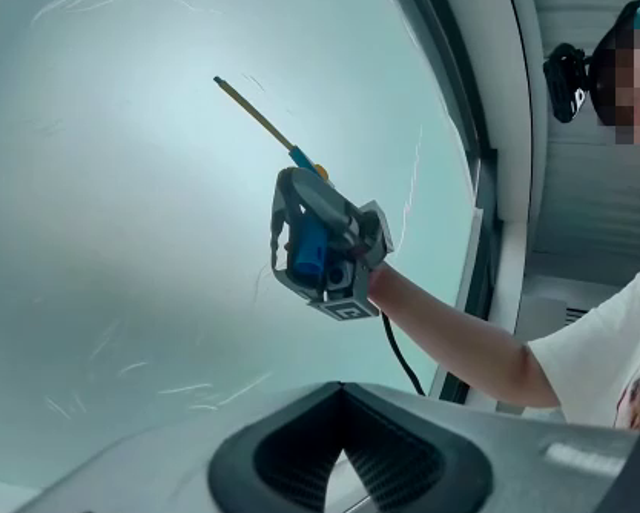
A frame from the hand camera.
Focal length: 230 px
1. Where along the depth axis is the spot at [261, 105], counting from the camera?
27 cm
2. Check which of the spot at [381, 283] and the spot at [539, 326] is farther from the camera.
The spot at [539, 326]
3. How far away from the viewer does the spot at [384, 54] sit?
44 cm
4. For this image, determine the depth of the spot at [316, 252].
23 cm
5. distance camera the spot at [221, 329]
27 cm
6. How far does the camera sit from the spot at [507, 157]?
131 cm
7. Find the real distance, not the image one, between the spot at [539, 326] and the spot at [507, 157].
138 cm
